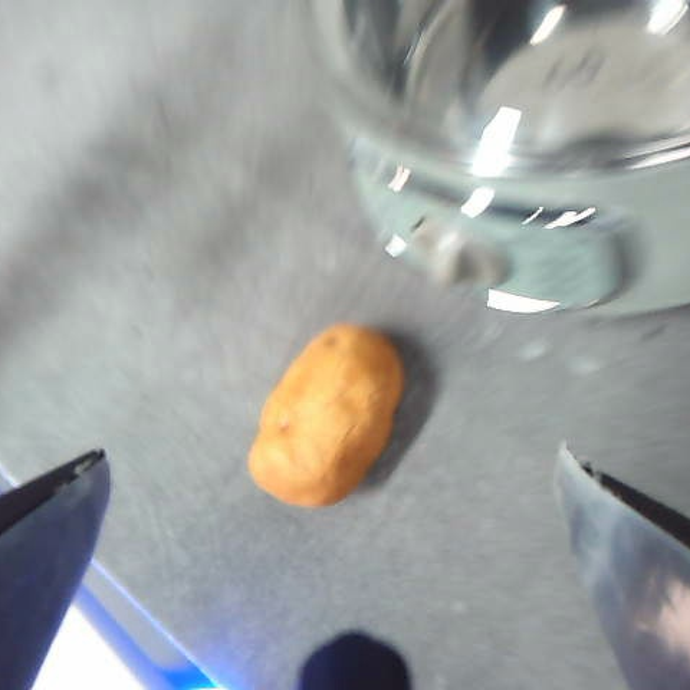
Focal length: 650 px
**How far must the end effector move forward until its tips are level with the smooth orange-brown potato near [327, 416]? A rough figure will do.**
6 inches

